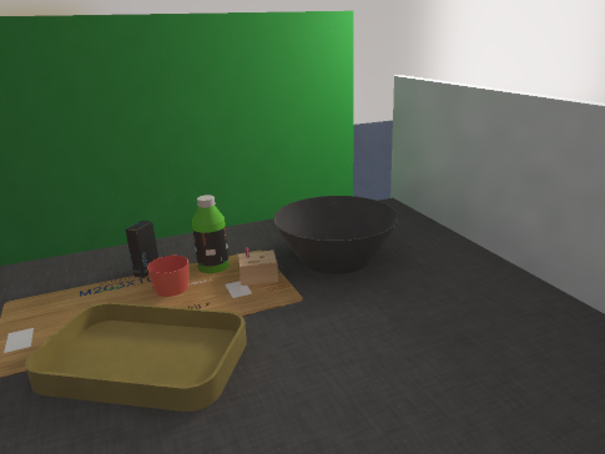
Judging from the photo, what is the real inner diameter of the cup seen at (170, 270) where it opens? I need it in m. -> about 0.066 m
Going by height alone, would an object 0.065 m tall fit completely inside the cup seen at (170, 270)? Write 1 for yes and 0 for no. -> 0
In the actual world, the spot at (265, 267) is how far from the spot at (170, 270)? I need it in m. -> about 0.172 m
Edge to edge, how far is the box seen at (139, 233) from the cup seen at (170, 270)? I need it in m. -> about 0.040 m
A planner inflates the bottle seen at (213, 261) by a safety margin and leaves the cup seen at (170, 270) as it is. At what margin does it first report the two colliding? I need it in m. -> about 0.037 m
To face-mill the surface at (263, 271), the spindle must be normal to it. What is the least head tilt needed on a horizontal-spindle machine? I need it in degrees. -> about 1 deg
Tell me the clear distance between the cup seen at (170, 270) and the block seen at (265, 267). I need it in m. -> about 0.085 m
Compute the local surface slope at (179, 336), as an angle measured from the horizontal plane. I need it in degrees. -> about 0 deg
